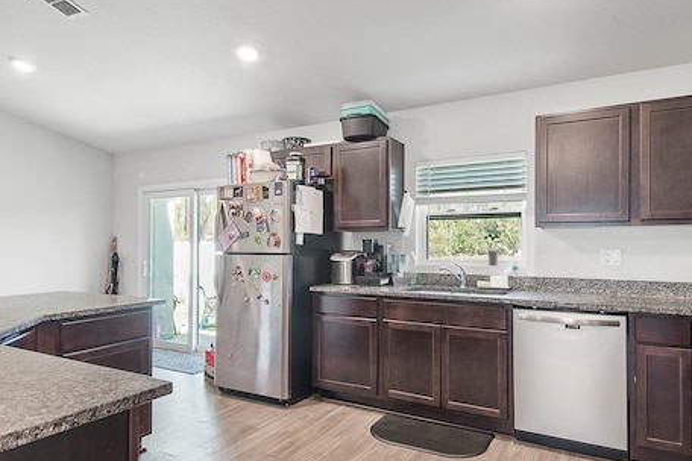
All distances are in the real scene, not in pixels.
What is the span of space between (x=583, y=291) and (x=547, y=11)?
1884mm

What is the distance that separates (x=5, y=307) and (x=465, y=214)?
3.13 meters

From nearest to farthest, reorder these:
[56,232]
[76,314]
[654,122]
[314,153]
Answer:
[76,314] → [654,122] → [314,153] → [56,232]

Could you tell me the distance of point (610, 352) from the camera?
2.42 meters

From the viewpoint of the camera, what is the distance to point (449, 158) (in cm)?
367

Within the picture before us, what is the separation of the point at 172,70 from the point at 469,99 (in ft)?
8.14

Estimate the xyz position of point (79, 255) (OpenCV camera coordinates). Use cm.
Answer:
(-337, 32, 556)

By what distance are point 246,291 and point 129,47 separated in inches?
82.7

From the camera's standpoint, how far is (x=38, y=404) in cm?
89

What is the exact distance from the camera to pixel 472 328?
9.34 ft

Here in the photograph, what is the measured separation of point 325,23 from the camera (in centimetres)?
285

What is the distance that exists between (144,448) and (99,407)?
7.01 feet

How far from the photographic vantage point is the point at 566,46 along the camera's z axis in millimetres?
2813

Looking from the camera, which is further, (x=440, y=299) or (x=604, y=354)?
(x=440, y=299)

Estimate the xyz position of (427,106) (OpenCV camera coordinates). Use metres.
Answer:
(0.71, -1.06, 3.78)

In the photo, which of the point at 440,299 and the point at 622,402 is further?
the point at 440,299

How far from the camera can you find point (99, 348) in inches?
91.3

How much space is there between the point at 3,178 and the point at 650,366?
613 cm

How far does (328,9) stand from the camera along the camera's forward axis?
2.72 m

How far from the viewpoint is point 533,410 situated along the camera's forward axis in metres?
2.63

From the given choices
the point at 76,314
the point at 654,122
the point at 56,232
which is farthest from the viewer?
the point at 56,232

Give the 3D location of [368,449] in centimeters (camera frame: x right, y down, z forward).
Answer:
(14, 134, 262)

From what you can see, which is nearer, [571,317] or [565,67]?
[571,317]
